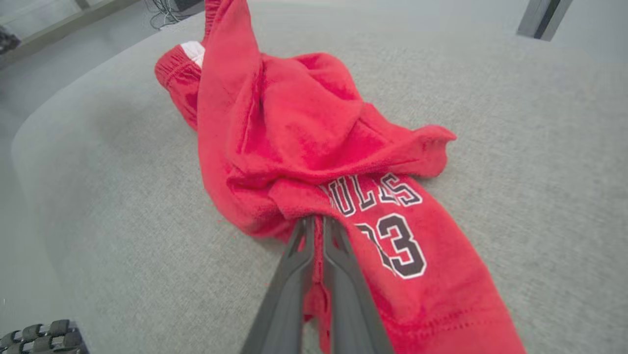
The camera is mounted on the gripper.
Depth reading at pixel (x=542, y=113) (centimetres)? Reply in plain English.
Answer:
Measured from the camera, pixel (x=542, y=113) is 16.1 cm away.
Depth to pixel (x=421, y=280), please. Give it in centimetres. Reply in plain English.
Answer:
The depth of pixel (x=421, y=280) is 10.4 cm.
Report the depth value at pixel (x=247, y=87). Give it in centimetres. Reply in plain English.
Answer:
The depth of pixel (x=247, y=87) is 13.9 cm.
